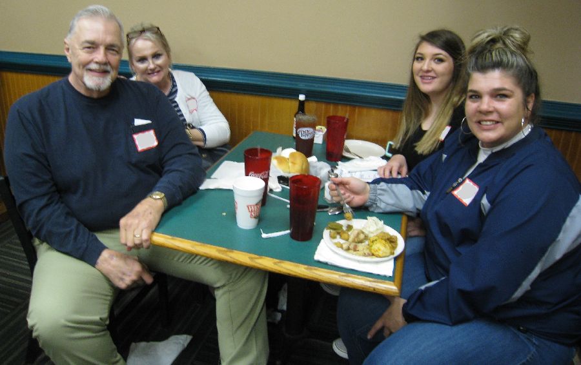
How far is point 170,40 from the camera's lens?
8.97 ft

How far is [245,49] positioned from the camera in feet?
8.56

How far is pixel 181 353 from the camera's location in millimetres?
1850

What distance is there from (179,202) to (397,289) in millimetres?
798

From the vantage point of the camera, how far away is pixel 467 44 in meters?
2.30

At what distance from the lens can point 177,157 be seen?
1.69 meters

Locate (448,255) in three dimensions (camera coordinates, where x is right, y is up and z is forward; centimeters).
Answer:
(50, -23, 127)

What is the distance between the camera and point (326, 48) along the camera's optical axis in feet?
8.12

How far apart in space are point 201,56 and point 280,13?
2.01 ft

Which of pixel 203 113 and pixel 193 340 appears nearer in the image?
pixel 193 340

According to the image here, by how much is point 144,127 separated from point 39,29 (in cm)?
204

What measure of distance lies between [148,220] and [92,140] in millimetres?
497

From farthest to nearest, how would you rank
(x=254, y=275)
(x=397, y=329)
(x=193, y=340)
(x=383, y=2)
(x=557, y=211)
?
(x=383, y=2) → (x=193, y=340) → (x=254, y=275) → (x=397, y=329) → (x=557, y=211)

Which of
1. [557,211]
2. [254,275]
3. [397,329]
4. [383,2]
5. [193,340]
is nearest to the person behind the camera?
[557,211]

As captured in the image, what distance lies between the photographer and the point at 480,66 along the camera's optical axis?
1.18m

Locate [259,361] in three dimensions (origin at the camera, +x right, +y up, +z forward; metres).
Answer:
(-0.12, -0.68, 1.54)

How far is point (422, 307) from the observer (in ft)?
3.91

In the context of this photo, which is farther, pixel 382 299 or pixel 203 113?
pixel 203 113

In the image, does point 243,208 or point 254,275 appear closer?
point 243,208

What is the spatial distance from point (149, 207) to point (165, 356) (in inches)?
33.8

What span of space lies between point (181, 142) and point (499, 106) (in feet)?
3.97

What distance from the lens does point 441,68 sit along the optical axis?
5.96 ft

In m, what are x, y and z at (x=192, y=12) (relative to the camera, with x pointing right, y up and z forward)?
(-0.64, 1.11, 2.62)
